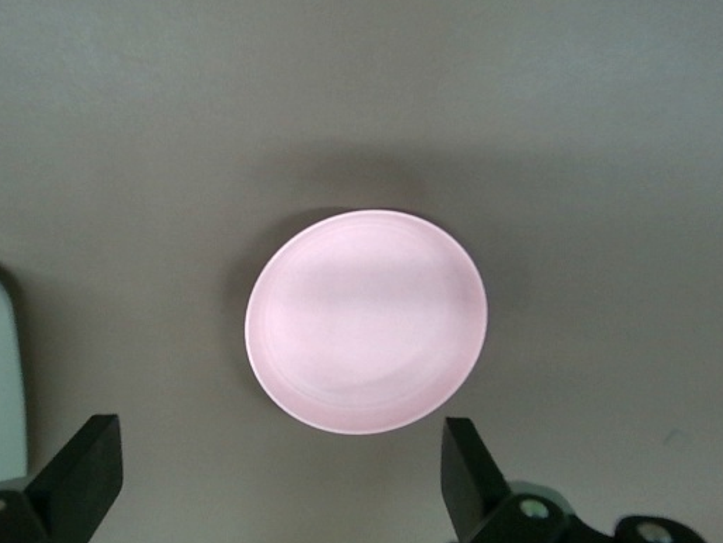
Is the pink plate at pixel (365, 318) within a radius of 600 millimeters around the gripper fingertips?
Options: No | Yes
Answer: Yes
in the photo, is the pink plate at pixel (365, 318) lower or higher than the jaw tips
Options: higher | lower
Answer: higher
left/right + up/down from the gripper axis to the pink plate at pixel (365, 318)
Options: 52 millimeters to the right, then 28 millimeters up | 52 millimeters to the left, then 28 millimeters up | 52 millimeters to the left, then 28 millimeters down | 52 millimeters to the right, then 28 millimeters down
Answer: 52 millimeters to the right, then 28 millimeters down
